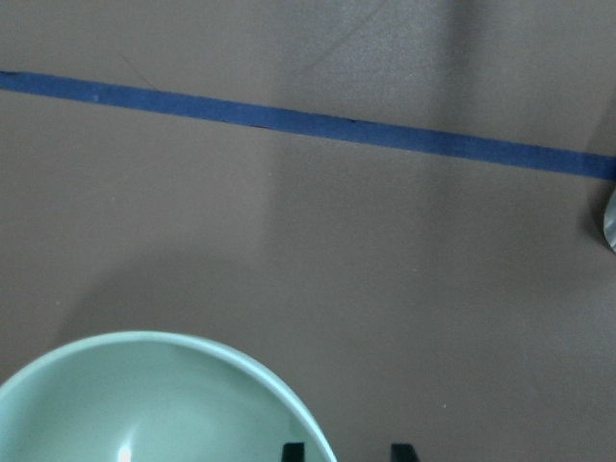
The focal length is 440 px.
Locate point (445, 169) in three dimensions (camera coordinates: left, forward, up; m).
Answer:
(-0.058, 0.191, 0.026)

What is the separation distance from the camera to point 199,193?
0.645 ft

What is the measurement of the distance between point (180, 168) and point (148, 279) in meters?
0.051

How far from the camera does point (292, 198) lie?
0.638 feet

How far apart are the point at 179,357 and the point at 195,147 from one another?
0.091 meters

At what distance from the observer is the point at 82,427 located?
0.183 metres

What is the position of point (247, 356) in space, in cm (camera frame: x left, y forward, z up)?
(2.6, 18.9, -5.4)

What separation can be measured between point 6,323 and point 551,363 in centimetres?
23.8

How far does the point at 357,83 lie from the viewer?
0.640 feet

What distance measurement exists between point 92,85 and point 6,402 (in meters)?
0.136

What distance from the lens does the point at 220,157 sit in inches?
7.75

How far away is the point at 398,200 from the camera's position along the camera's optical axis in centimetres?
19.2

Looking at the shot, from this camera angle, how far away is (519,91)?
0.626 feet

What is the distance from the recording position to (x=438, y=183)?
0.627 feet

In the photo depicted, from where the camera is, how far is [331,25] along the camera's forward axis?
0.645 ft

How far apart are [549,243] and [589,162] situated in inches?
1.51

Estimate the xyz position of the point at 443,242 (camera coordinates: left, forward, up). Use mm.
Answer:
(-57, 190, -5)

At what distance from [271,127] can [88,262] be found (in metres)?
0.101
